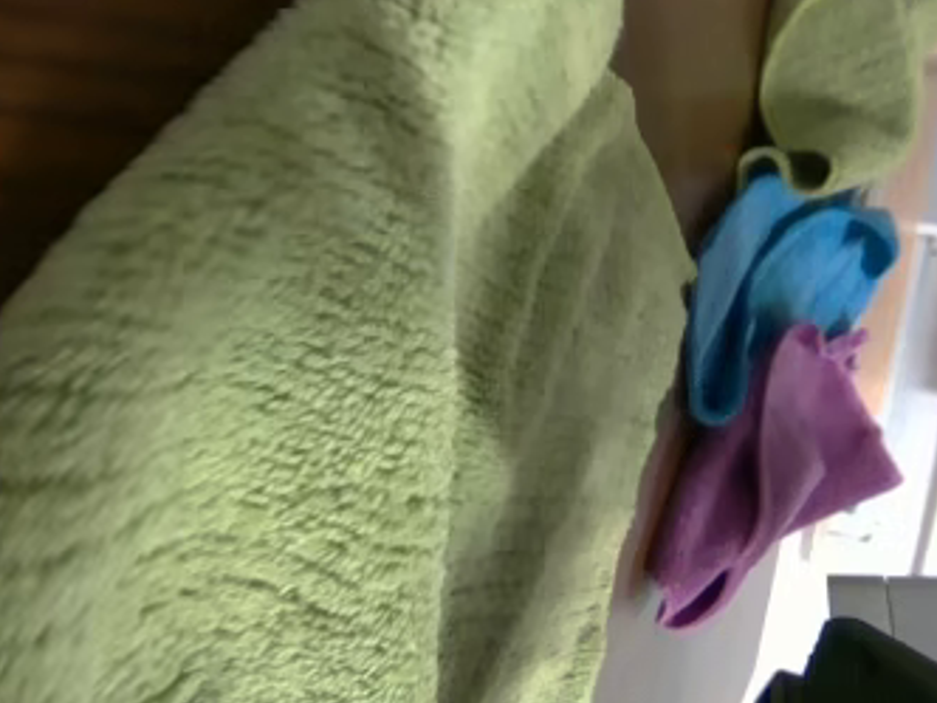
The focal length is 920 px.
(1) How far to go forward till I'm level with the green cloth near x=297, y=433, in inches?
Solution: 1.2 in
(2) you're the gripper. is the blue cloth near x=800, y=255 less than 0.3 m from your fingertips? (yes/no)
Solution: no
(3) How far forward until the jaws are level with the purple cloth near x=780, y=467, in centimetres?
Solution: 28.5 cm
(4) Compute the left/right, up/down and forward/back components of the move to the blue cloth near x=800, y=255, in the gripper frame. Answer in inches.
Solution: 8.1 in right; 3.4 in down; 13.5 in forward
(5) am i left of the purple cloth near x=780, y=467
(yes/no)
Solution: yes
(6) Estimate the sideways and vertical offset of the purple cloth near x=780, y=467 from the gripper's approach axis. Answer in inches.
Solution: 7.5 in right; 6.7 in down
